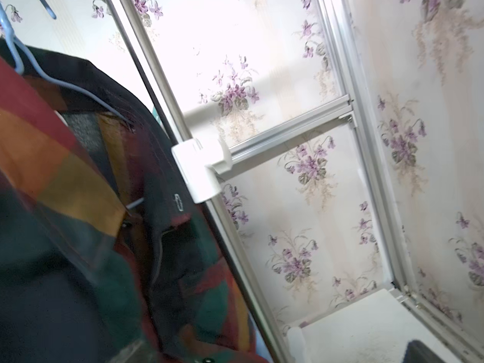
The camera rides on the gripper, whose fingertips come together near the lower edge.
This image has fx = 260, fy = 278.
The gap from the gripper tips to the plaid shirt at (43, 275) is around 14.8 centimetres.
